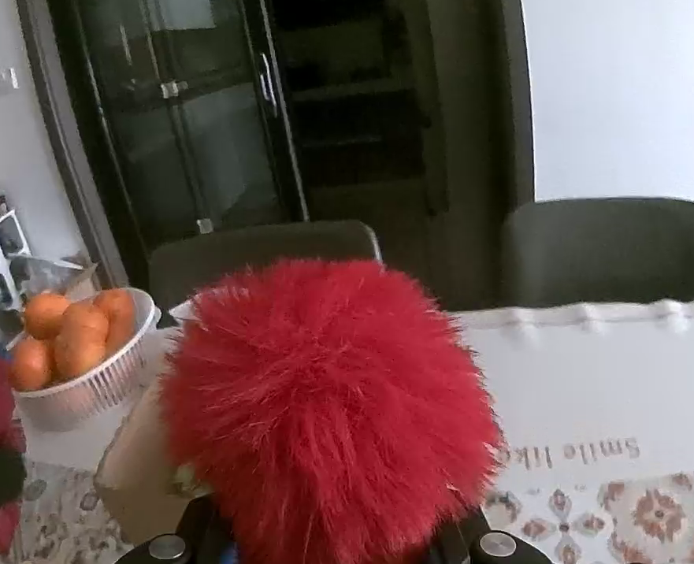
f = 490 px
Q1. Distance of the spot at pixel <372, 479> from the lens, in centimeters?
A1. The spot at pixel <372, 479> sits 8.0 cm from the camera.

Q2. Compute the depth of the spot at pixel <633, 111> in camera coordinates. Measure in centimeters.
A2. The z-distance from the camera to the spot at pixel <633, 111> is 118.9 cm.

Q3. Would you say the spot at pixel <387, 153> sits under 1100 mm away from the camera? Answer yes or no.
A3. no

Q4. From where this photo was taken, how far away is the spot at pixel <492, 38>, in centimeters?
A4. The spot at pixel <492, 38> is at a depth of 132.2 cm.

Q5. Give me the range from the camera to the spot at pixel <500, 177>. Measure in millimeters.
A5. The spot at pixel <500, 177> has a depth from the camera of 1580 mm.

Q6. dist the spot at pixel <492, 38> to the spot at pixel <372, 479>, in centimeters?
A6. The straight-line distance between the spot at pixel <492, 38> and the spot at pixel <372, 479> is 153.9 cm.

